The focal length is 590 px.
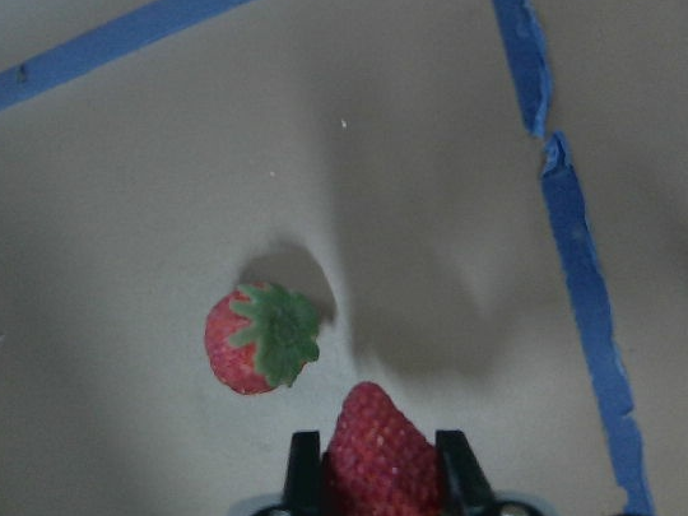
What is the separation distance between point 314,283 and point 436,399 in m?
0.052

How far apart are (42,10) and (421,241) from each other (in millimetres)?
128

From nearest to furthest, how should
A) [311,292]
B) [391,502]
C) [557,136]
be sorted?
[391,502] < [557,136] < [311,292]

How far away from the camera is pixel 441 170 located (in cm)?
16.3

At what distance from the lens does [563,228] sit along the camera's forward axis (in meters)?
0.162

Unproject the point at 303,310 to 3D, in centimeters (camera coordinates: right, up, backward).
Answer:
(-1.1, -1.5, -16.9)

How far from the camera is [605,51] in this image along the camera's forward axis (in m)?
0.149

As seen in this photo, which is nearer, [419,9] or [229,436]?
[419,9]

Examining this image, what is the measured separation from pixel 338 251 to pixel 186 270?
49 millimetres

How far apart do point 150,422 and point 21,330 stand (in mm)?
54

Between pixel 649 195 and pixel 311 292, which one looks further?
pixel 311 292

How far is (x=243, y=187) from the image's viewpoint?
0.569 feet

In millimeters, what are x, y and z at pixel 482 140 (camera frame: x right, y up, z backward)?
(37, 31, -159)

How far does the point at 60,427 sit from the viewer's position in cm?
20.8

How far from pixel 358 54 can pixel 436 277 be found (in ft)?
0.215

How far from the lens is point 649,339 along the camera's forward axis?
167 millimetres

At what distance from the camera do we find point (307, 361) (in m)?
0.168

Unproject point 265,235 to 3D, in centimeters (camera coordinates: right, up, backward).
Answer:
(-2.3, 0.7, -17.6)

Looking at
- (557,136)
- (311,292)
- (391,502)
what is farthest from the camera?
(311,292)

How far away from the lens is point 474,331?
17.4cm

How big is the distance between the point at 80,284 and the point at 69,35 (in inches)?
3.02

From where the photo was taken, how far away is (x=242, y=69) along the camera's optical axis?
164mm

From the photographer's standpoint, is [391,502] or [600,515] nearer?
[391,502]
